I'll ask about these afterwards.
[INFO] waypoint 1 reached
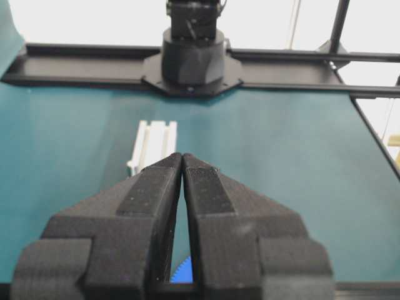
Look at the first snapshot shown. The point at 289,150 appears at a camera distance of 22.5 inches.
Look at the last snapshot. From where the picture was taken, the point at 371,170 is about 21.2 inches away.
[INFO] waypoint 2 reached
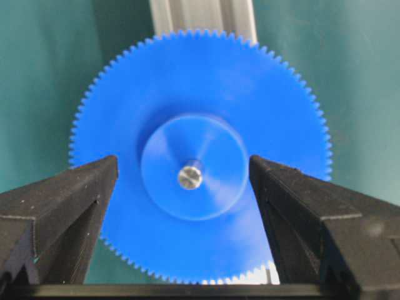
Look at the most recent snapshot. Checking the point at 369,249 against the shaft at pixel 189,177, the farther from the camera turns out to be the shaft at pixel 189,177.
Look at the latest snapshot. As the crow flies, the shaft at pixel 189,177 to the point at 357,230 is 4.5 inches.
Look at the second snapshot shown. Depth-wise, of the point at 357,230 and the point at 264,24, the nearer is the point at 357,230.
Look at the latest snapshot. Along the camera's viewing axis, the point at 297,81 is 8.1 inches out.
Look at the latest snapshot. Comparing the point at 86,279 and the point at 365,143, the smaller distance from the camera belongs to the point at 365,143.
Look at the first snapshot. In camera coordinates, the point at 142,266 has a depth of 3.1 inches.
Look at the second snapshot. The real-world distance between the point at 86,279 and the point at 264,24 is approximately 9.0 inches.
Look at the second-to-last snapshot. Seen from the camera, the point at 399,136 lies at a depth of 58.8 inches.
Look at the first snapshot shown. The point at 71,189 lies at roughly 19.1 inches from the camera.
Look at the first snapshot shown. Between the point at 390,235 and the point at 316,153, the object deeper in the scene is the point at 316,153.
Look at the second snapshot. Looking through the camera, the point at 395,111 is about 10.1 inches away.
